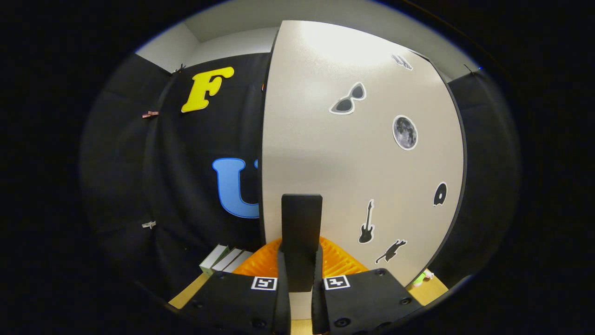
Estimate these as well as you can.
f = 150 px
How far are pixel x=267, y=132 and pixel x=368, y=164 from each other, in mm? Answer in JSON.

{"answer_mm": 112}

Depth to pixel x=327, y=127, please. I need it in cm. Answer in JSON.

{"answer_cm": 14.8}

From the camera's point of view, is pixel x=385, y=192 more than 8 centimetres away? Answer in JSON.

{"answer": true}

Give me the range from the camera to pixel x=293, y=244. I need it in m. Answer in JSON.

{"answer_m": 0.111}

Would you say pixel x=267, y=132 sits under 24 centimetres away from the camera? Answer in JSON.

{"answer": true}

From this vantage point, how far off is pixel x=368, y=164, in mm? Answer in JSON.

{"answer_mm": 153}

